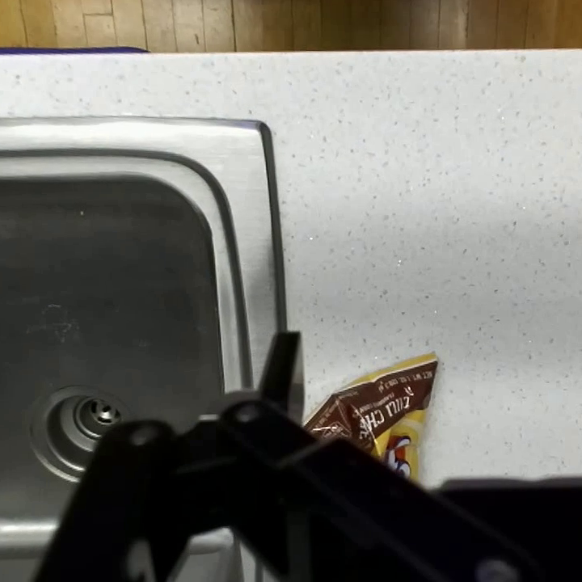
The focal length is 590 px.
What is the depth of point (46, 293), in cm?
56.4
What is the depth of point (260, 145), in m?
0.395
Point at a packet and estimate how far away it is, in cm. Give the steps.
Position in the image: (386, 404)
Edge pixels: (326, 400), (425, 417)
Apparent size = √((425 - 326)² + (417 - 400)²) = 100 px
True size ≈ 7.7 cm
Distance = focal length × true size / apparent size = 590 × 7.7 / 100 = 45.4 cm
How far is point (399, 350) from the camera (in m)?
0.450
